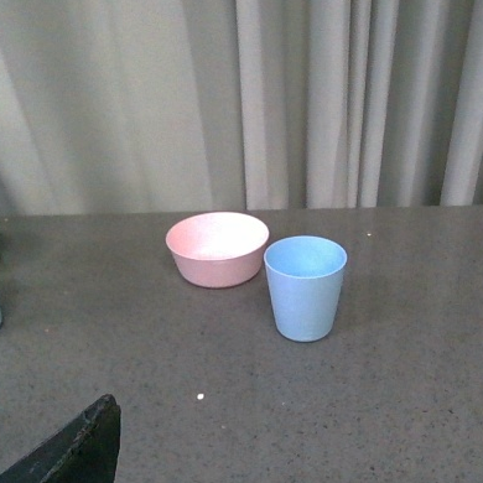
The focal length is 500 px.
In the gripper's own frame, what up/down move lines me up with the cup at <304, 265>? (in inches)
6 in down.

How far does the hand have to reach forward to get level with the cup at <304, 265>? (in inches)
Roughly 15 in.

